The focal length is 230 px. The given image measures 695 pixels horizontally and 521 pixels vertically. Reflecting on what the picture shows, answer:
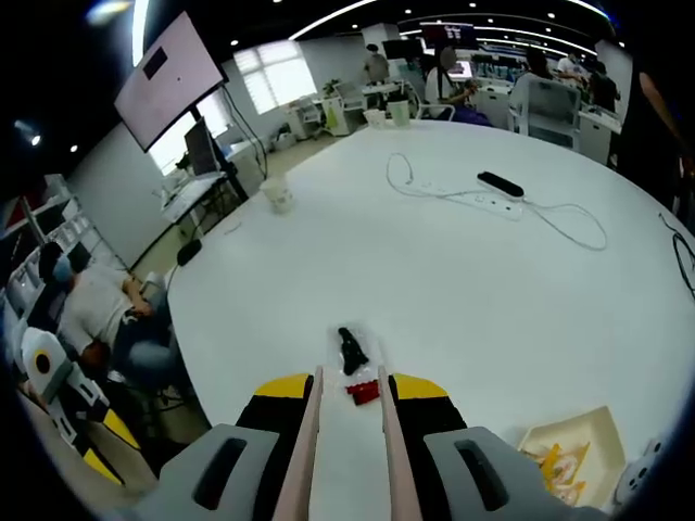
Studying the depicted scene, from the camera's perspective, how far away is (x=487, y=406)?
0.179 m

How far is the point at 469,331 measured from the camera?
0.243 m

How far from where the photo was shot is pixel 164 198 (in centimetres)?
172.8

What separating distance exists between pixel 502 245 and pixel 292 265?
36.1 cm

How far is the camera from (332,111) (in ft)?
10.493

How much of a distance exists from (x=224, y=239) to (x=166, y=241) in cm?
364.1

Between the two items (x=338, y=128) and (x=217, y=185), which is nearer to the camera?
(x=217, y=185)

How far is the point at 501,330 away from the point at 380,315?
0.518 feet

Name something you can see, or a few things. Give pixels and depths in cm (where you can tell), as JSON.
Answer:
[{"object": "red snack packet", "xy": [364, 390], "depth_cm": 21.8}, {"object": "white cable", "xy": [438, 195]}]

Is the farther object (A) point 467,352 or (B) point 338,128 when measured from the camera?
(B) point 338,128

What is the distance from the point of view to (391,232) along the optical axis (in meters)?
0.395

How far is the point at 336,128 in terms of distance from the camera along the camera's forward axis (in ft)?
11.341

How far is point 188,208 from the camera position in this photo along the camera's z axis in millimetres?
621

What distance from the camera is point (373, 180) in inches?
21.41

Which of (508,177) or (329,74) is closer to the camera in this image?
(508,177)

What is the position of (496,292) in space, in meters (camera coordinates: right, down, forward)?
(0.194, 0.032, 0.263)

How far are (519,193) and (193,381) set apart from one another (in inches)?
27.79

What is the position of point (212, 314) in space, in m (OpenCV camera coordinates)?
(-0.271, 0.088, 0.381)
